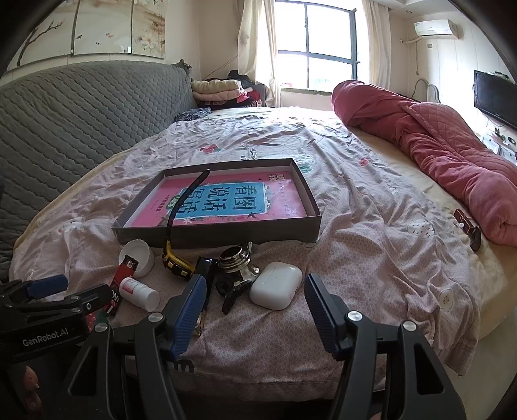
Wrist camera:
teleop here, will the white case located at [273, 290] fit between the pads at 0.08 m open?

yes

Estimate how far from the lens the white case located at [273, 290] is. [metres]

around 0.187 m

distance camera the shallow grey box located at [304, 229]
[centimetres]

around 24.4 cm

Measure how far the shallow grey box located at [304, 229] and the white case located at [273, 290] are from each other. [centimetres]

around 9.3 cm

